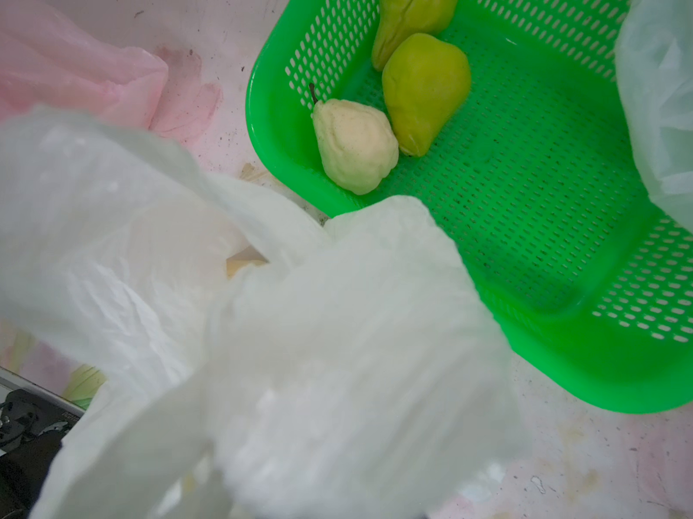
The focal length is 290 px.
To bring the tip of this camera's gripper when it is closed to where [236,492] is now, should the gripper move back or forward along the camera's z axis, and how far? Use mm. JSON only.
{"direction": "back", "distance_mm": 31}

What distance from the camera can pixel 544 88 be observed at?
0.287m

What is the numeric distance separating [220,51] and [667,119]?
39.4 centimetres

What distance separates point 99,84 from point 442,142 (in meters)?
0.317

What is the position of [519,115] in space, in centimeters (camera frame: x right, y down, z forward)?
(16.8, -13.2, 29.0)

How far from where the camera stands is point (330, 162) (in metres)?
0.256

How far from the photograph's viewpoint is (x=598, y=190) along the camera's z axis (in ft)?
0.938

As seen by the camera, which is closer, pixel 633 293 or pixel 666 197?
pixel 666 197

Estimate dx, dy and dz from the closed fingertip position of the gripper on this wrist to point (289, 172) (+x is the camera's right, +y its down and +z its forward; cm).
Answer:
(-4.1, -11.2, 12.7)

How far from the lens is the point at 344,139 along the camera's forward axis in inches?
9.48

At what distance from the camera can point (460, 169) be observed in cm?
29.7

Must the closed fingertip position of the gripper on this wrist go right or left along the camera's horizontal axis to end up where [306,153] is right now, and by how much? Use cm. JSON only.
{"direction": "left", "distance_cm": 3.5}

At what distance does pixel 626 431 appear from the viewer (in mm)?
292

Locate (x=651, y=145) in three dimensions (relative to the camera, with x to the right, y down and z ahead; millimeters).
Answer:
(195, -68, 193)

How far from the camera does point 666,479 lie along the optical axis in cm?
29.1

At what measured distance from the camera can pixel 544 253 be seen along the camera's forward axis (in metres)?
0.293

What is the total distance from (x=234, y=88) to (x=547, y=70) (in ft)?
1.054

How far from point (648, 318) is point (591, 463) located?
0.504 ft

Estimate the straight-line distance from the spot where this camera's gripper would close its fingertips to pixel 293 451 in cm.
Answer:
2.7

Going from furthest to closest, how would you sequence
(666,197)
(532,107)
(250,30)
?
1. (250,30)
2. (532,107)
3. (666,197)

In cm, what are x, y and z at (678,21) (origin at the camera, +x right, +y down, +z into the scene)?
(21.0, -14.1, 19.1)

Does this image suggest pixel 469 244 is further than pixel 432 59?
Yes

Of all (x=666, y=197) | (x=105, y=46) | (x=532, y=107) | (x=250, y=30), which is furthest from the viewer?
(x=250, y=30)

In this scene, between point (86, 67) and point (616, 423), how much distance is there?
564 mm

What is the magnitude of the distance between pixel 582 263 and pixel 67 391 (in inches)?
23.43

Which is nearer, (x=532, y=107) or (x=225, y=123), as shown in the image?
(x=532, y=107)

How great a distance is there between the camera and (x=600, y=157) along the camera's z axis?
285mm
